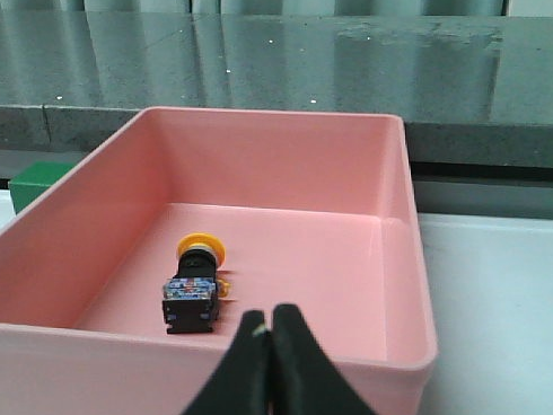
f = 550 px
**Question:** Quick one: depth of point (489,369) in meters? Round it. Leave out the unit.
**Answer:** 0.36

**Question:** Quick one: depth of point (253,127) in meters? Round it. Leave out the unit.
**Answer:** 0.51

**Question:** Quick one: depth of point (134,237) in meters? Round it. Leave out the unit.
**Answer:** 0.49

